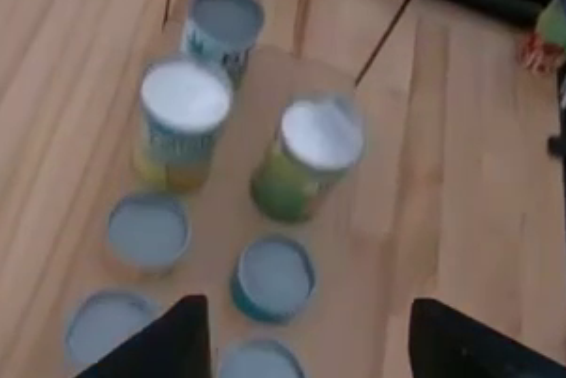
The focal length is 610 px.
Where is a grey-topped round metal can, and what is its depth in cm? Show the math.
Location: (222, 23)
Opposite edges: (187, 16), (255, 43)
Size in the image = sqrt((255 - 187)^2 + (43 - 16)^2) = 73 px
Real size ≈ 5.9 cm
Distance = focal length * real size / size in the image = 610 * 5.9 / 73 = 49.3 cm
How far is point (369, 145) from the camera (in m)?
0.64
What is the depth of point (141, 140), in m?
0.48
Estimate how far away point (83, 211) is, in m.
0.53
